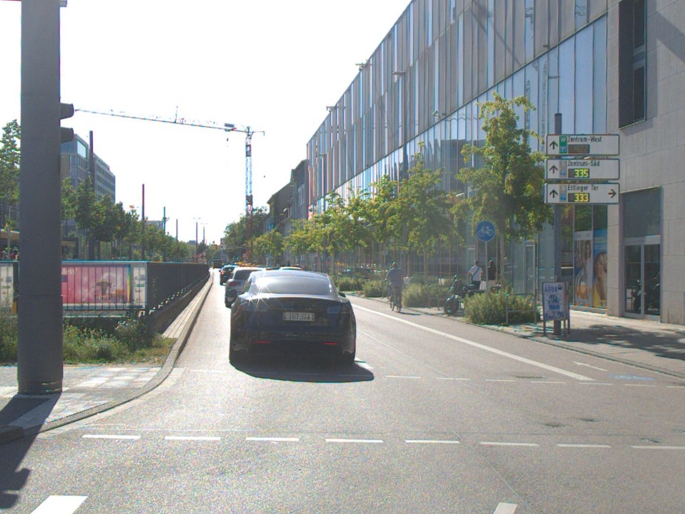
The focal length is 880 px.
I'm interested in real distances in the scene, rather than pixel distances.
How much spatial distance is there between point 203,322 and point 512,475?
18.1 metres

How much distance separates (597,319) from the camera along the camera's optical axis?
26.1 m

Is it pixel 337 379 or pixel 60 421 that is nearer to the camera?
pixel 60 421

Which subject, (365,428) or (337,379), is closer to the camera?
(365,428)

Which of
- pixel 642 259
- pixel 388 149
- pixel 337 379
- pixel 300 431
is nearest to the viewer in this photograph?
pixel 300 431

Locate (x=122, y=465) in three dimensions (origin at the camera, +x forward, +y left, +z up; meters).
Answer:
(6.60, 1.67, -1.51)

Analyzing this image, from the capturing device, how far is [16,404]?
29.5 feet

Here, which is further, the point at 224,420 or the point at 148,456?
the point at 224,420

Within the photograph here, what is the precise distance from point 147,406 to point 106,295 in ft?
25.8

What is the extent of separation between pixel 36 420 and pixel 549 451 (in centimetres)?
471

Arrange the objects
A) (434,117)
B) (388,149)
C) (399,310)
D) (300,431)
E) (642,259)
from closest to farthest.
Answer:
(300,431) < (642,259) < (399,310) < (434,117) < (388,149)

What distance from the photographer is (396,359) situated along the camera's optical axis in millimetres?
15378

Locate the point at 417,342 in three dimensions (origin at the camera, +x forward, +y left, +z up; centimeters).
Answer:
(1938, -166, -180)

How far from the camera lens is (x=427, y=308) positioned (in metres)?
34.8

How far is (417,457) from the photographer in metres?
7.09

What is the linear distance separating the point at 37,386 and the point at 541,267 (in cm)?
2690

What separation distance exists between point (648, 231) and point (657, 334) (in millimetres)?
5215

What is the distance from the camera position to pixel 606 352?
58.6 feet

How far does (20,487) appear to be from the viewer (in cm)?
587

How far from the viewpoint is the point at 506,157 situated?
26.8 metres

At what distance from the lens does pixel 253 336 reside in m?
12.4

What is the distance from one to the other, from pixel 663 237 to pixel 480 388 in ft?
46.6

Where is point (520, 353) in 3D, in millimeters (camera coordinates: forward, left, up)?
(17687, -3554, -1838)
